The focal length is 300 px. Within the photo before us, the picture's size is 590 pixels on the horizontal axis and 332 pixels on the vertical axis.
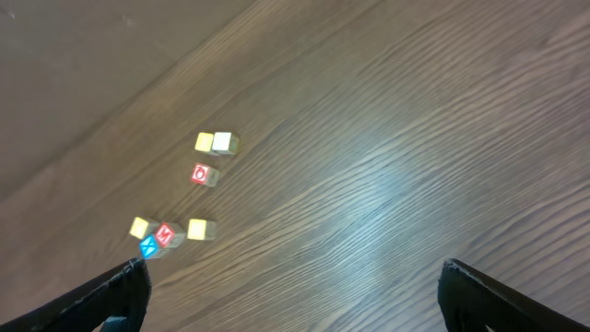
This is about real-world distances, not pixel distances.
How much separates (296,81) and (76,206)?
0.515m

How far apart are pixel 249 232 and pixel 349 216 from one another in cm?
15.7

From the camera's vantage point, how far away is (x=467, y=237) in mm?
363

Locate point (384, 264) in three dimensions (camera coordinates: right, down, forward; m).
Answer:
(0.121, 0.129, 0.388)

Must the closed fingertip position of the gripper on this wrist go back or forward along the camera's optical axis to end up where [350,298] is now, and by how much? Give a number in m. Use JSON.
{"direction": "forward", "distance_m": 0.297}

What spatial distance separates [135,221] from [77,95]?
0.280 m

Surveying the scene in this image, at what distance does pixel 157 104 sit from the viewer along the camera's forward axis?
598 mm

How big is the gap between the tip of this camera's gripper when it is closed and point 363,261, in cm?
33.1

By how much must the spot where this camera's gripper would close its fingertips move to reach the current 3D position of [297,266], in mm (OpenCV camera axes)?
(8, 110, 332)

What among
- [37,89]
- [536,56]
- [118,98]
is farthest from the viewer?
[118,98]

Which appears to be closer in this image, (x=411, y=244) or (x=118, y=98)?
(x=411, y=244)

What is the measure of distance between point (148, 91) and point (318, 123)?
0.378 metres

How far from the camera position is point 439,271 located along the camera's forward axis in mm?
365

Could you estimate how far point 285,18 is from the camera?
0.537 meters

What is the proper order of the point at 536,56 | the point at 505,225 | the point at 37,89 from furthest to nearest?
the point at 37,89 → the point at 536,56 → the point at 505,225

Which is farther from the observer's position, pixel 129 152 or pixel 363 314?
pixel 129 152

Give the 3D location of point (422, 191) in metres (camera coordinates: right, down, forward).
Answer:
(0.172, 0.035, 0.392)

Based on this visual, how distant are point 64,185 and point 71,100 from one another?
0.634ft

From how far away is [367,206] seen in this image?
16.23 inches

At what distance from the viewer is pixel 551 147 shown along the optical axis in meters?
0.355

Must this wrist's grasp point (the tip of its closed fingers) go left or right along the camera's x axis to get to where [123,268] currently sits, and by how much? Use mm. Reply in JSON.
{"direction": "left", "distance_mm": 47}

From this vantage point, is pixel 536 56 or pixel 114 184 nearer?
pixel 536 56

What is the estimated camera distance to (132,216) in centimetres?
55.2

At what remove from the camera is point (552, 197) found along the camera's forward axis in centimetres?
34.3

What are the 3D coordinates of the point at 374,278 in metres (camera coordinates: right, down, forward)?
(0.107, 0.148, 0.388)

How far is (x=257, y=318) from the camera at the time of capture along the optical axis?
0.428m

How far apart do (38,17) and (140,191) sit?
30.8cm
